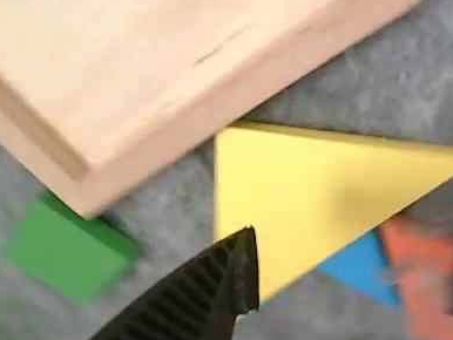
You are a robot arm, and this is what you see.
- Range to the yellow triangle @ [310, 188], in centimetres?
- 14.9 centimetres.
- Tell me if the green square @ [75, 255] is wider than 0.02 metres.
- Yep.
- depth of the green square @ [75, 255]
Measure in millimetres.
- 177 millimetres.
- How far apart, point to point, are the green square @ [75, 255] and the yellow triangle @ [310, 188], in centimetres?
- 8.6 centimetres.
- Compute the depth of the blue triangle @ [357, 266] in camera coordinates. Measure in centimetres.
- 16.5 centimetres.
